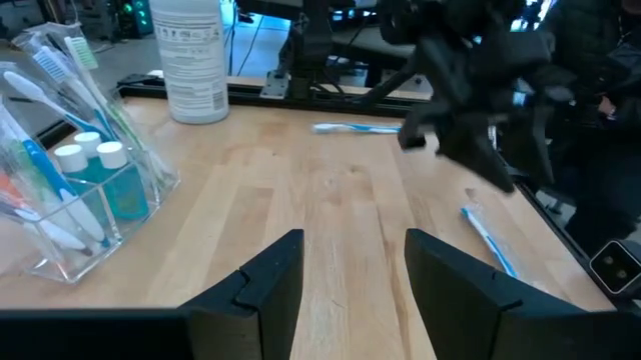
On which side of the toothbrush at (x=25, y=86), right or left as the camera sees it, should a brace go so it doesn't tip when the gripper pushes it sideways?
Left.
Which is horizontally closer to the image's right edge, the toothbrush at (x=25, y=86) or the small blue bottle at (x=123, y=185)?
The small blue bottle.
